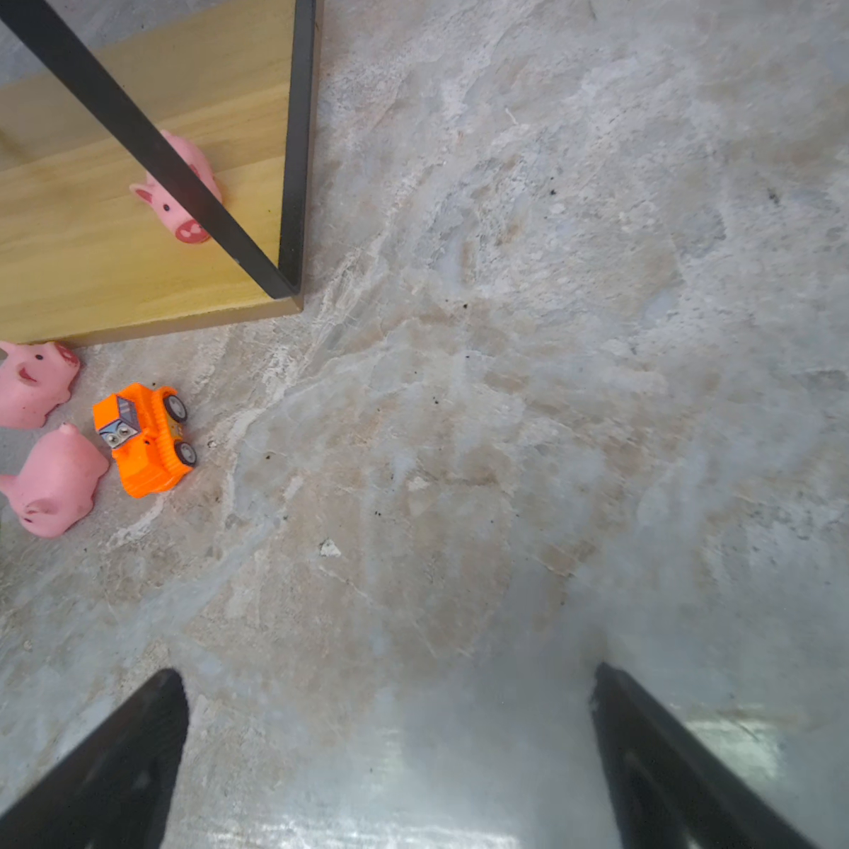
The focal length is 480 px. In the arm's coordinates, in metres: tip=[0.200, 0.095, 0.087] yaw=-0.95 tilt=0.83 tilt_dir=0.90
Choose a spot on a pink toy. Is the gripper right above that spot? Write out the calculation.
Pink toy: at (51, 493)
Going straight down, the gripper lands at: (451, 649)
Gap right in the picture: about -0.171 m
Gap up in the picture: about 0.058 m
Picture right, in the arm's axes = (cos(yaw), sin(yaw)) = (cos(-0.95), sin(-0.95)) = (0.582, -0.813)
Picture up, in the arm's axes = (-sin(yaw), cos(yaw)) = (0.813, 0.582)
Move = gap right * picture right + gap up * picture up = -0.171 * (0.582, -0.813) + 0.058 * (0.813, 0.582) = (-0.052, 0.173) m
Target = tip + move = (0.200, 0.095) + (-0.052, 0.173) = (0.148, 0.268) m
Distance to move = sqrt((-0.052)^2 + 0.173^2) = 0.181 m
Lined up (within 0.02 m)? 0.181 >= 0.02, so no
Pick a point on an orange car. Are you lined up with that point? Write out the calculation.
Orange car: at (140, 417)
Going straight down, the gripper lands at: (451, 649)
Gap right in the picture: about -0.128 m
Gap up in the picture: about 0.086 m
Picture right, in the arm's axes = (cos(yaw), sin(yaw)) = (cos(-0.95), sin(-0.95)) = (0.582, -0.813)
Picture up, in the arm's axes = (-sin(yaw), cos(yaw)) = (0.813, 0.582)
Move = gap right * picture right + gap up * picture up = -0.128 * (0.582, -0.813) + 0.086 * (0.813, 0.582) = (-0.005, 0.154) m
Target = tip + move = (0.200, 0.095) + (-0.005, 0.154) = (0.195, 0.249) m
Distance to move = sqrt((-0.005)^2 + 0.154^2) = 0.154 m
Lined up (within 0.02 m)? 0.154 >= 0.02, so no
